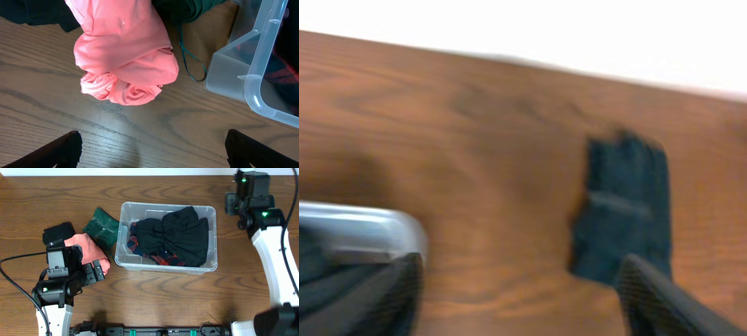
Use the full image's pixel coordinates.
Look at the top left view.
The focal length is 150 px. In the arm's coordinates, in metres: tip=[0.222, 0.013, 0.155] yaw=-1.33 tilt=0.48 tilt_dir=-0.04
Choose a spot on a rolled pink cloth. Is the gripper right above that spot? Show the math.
Rolled pink cloth: at (126, 51)
Where the gripper would land: (137, 106)
Gap right in the image ~ -0.017 m
Gap up in the image ~ 0.078 m
Image right, in the arm's axes = (cos(yaw), sin(yaw)) = (cos(-1.33), sin(-1.33)) = (0.238, -0.971)
Image up, in the arm's axes = (-sin(yaw), cos(yaw)) = (0.971, 0.238)
Move = gap right * image right + gap up * image up = -0.017 * (0.238, -0.971) + 0.078 * (0.971, 0.238) = (0.072, 0.035) m
New position = tip + move = (0.222, 0.013) + (0.072, 0.035) = (0.294, 0.048) m
Length of the move = sqrt(0.072**2 + 0.035**2) = 0.080 m
Lined up (within 0.02 m)? 0.080 >= 0.02, so no
